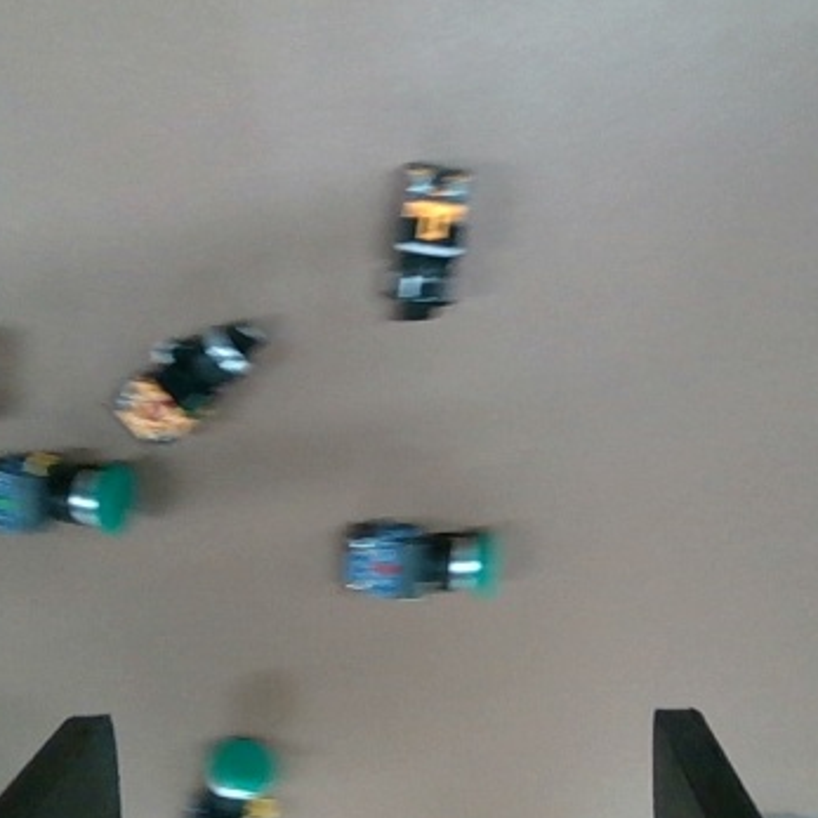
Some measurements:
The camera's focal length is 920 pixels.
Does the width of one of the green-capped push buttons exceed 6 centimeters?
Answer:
No.
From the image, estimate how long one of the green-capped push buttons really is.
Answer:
8.5 centimeters.
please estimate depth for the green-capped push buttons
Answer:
49.1 centimeters.
